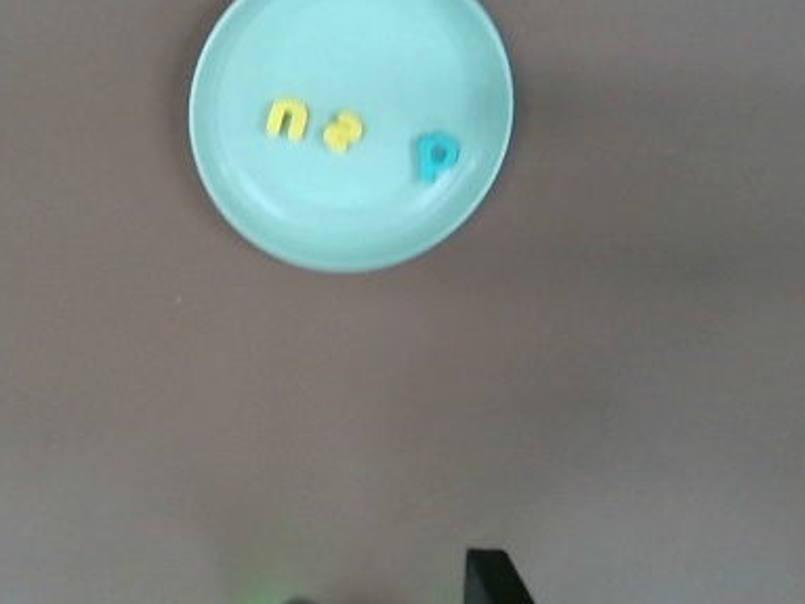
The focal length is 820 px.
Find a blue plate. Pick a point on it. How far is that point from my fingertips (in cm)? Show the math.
Where the fingertips would meet: pixel (233, 567), depth ≈ 16.4 cm
Blue plate: pixel (354, 99), depth ≈ 51.2 cm
Forward = object depth - fingertip depth = 51.2 - 16.4 = 34.8 cm
Right of the fingertips ≈ 5.3 cm
Down from the fingertips ≈ -16.7 cm
Straight-line distance = √(forward² + right² + down²) = √(34.8² + 5.3² + (-16.7)²) = 39.0 cm
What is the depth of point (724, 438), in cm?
63.9
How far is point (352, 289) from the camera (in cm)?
57.5
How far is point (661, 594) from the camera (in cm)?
70.9
